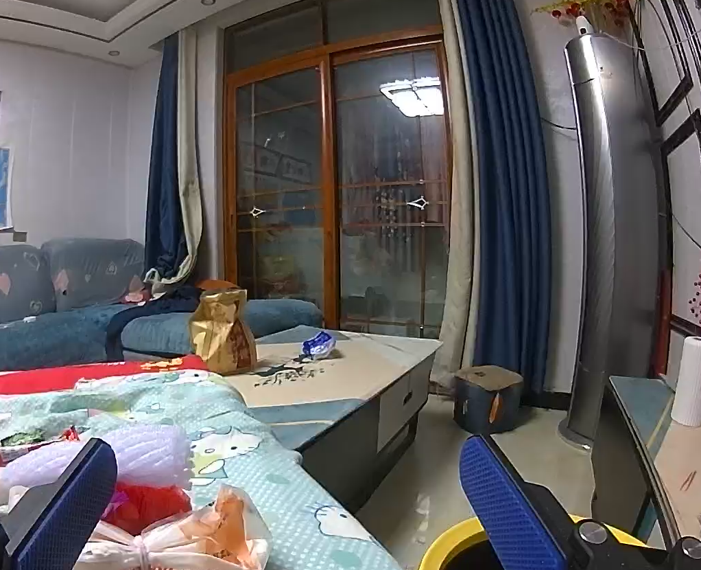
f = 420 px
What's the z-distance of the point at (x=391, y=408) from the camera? The camera's distance to the point at (x=391, y=408) comes out to 1.29 meters.
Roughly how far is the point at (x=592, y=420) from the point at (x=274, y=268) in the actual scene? Going straight from the point at (x=592, y=420) to the point at (x=274, y=268) covers 2.23 meters.
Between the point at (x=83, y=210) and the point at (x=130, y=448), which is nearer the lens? Comparing the point at (x=130, y=448) with the point at (x=83, y=210), the nearer to the camera is the point at (x=130, y=448).
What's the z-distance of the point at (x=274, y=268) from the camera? The range from the camera to the point at (x=274, y=268) is 2.95 meters.
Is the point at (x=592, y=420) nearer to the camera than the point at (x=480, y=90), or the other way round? For the point at (x=480, y=90) versus the point at (x=592, y=420), closer to the camera is the point at (x=592, y=420).
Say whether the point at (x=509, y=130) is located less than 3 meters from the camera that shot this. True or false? true
